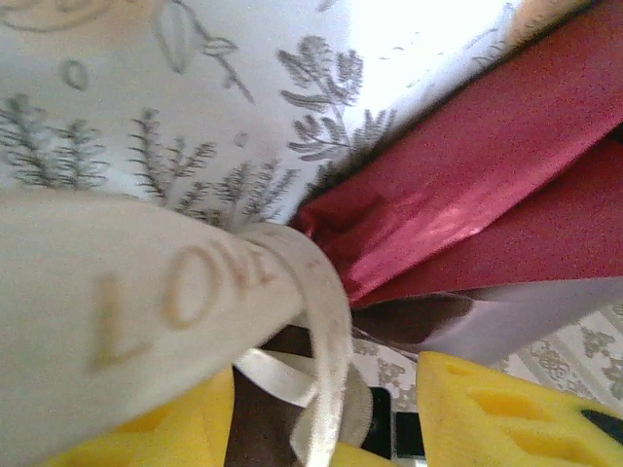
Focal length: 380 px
- viewer distance to the point at (547,21): 129 mm
- viewer distance to the point at (461,389): 71 mm
- estimated depth of the point at (597,356): 558 mm
- line length the point at (461,389) to the point at (547,21): 129 mm
- range to the point at (557,138): 107 mm
- distance from camera to the point at (275,373): 94 mm
